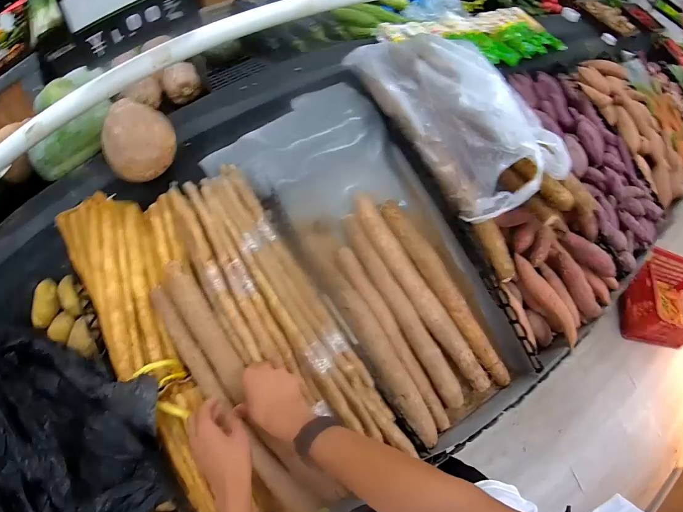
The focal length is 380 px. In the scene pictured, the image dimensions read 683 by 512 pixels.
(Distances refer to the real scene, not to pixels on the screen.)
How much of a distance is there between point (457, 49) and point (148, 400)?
864 mm

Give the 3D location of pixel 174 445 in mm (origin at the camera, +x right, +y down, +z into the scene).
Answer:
(-264, 296, 507)

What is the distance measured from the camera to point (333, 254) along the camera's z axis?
2.455ft

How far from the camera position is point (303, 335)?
58.8 centimetres

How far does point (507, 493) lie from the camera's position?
47.7cm

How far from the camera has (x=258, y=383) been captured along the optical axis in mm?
491

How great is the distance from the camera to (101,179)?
0.73 metres

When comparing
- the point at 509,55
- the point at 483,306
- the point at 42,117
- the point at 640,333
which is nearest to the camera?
the point at 42,117

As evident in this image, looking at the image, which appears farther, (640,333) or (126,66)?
(640,333)

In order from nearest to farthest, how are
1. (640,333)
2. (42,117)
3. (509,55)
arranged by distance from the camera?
(42,117) < (509,55) < (640,333)

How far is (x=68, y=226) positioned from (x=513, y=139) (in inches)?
32.86

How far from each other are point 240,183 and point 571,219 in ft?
2.48

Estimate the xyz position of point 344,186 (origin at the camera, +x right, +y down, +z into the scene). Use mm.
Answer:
(7, -144, 788)

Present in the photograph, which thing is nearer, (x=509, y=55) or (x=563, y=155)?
(x=563, y=155)

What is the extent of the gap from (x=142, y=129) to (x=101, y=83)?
0.13 m

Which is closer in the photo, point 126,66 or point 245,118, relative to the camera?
point 126,66

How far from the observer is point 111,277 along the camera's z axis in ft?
1.83

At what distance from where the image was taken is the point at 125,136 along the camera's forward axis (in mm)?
613

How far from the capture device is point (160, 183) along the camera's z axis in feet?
2.35

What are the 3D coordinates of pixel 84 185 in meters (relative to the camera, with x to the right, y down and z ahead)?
(-0.581, -0.171, 0.717)

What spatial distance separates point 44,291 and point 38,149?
398mm

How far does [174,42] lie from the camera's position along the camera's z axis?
0.57 meters

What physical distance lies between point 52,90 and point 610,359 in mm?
2927
